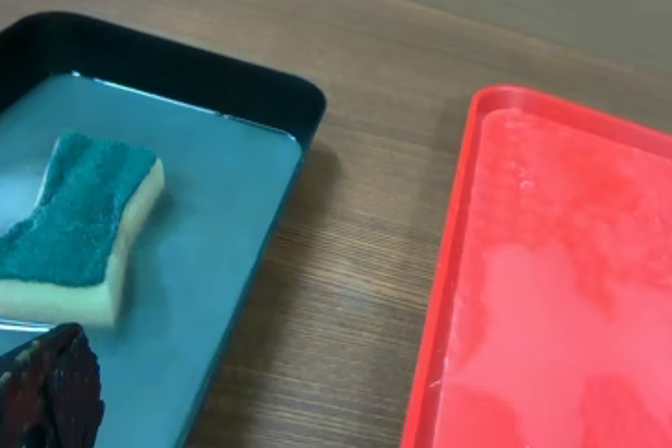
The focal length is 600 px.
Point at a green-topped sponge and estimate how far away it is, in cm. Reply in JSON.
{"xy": [49, 271], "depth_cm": 23.7}
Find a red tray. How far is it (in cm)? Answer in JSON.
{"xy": [628, 236], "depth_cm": 39.2}
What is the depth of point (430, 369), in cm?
27.6
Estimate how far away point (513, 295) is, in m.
0.33
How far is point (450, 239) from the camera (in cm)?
33.7
